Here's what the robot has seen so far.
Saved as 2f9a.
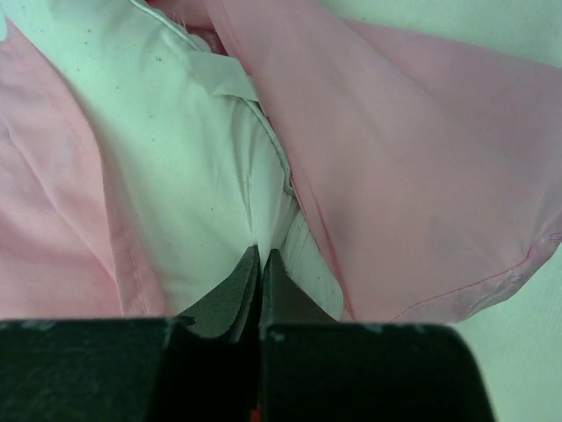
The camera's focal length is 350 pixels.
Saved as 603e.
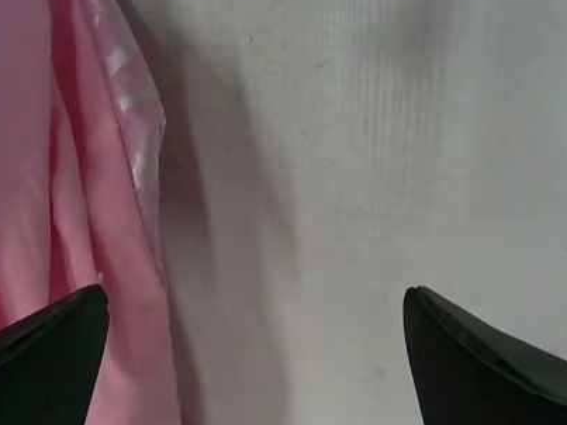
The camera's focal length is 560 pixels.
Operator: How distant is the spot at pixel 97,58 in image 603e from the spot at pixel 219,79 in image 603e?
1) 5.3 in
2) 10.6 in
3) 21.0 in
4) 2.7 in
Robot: 4
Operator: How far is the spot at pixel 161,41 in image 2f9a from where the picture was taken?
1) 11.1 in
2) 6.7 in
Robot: 2
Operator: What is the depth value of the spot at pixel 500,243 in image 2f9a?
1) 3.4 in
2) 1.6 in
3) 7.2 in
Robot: 3
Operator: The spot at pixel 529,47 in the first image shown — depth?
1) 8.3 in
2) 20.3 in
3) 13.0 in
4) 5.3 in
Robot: 1
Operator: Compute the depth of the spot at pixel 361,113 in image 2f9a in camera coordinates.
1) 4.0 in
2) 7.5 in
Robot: 2
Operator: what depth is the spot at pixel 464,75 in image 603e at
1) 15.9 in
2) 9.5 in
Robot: 2
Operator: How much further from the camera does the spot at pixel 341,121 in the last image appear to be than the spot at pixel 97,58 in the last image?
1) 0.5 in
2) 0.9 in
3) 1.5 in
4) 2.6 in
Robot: 3
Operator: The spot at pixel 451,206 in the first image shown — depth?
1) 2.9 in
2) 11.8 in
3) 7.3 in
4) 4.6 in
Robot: 3
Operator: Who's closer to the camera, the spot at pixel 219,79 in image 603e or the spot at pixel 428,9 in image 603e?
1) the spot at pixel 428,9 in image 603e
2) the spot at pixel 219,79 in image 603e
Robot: 1
